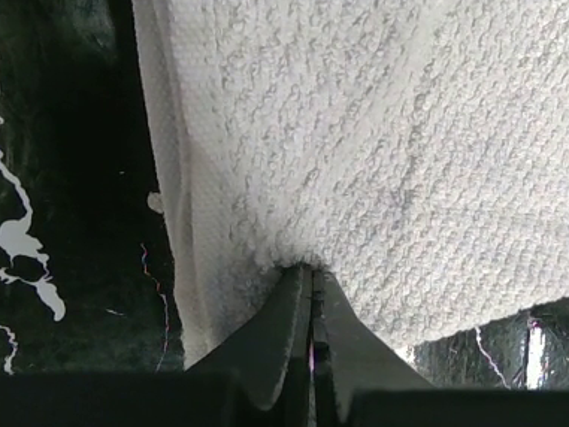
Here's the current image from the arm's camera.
Less than 30 centimetres from the camera: is that where the point at column 496, row 384 is? Reply YES or NO.
YES.

Estimate the distance from the camera to the point at column 23, row 345.
13.6 centimetres.

Looking at this photo, what's the depth of the point at column 332, row 281?
13.4 centimetres.

